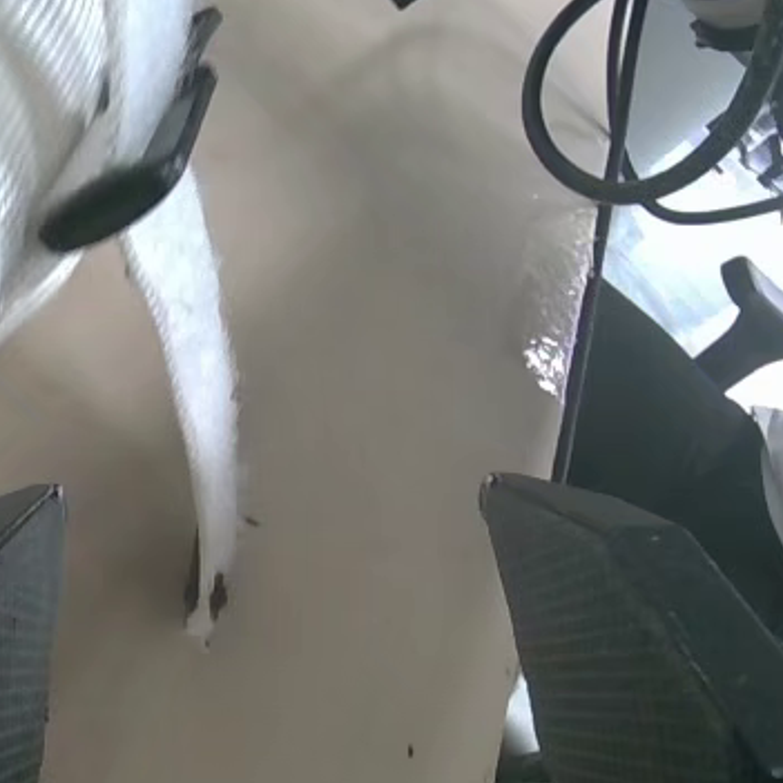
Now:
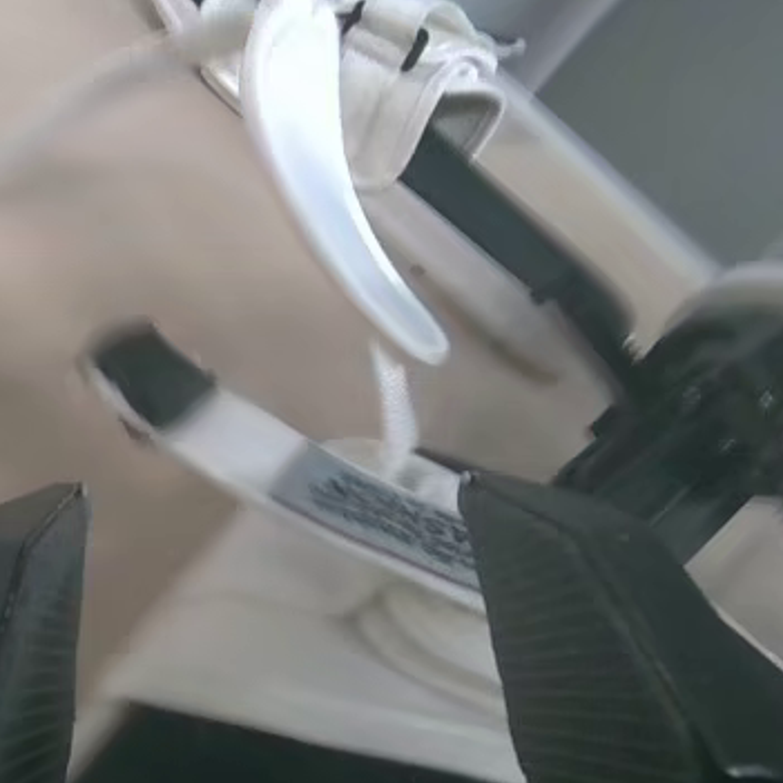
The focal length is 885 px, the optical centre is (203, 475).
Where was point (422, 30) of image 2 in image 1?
out of view
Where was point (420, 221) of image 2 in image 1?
out of view
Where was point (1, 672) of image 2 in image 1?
on the gripper
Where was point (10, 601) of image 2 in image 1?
on the gripper
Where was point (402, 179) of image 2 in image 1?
out of view
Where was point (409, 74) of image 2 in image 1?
out of view
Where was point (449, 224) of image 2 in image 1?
out of view
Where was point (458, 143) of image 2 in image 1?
out of view
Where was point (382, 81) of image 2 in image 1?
out of view
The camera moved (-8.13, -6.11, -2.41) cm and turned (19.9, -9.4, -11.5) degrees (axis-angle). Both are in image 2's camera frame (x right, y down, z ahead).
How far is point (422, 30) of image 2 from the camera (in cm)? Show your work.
Same point in image 1: out of view, so can't triangulate
Depth by eye: about 32.9 cm
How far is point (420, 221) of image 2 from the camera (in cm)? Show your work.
Same point in image 1: out of view, so can't triangulate
Depth by eye: about 34.8 cm
